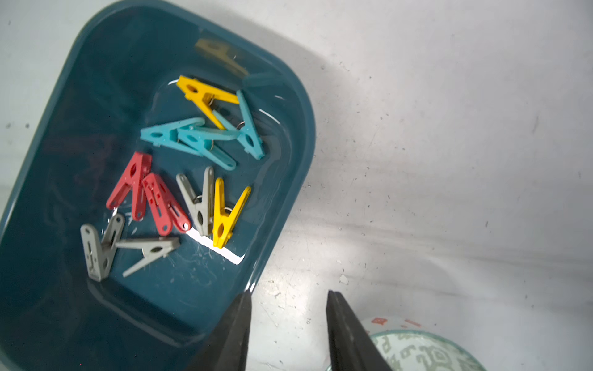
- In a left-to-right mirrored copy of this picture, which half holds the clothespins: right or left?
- Right.
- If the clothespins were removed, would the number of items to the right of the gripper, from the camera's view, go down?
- No.
